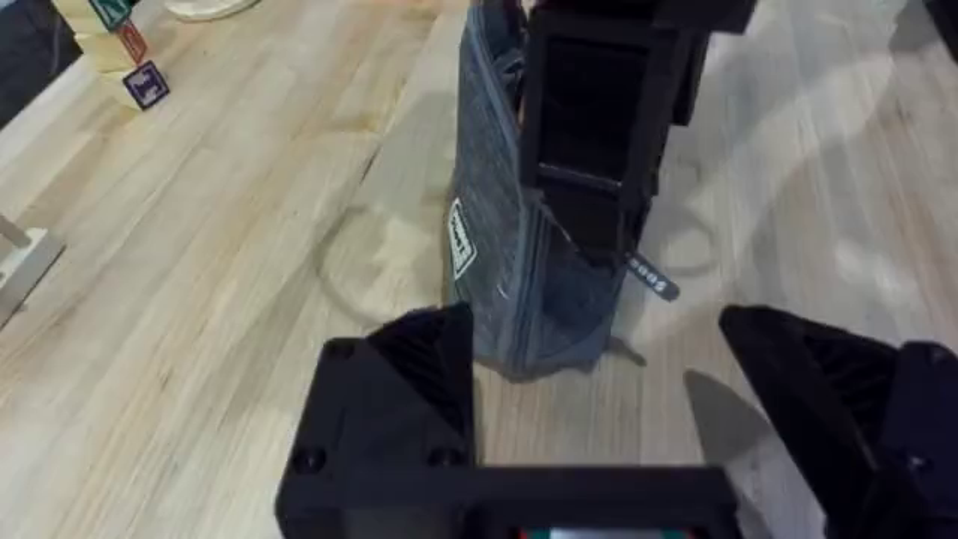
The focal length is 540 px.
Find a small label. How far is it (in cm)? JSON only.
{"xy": [460, 244], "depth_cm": 25.9}
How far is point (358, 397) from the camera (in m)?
0.162
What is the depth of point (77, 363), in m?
0.293
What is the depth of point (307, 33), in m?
0.476
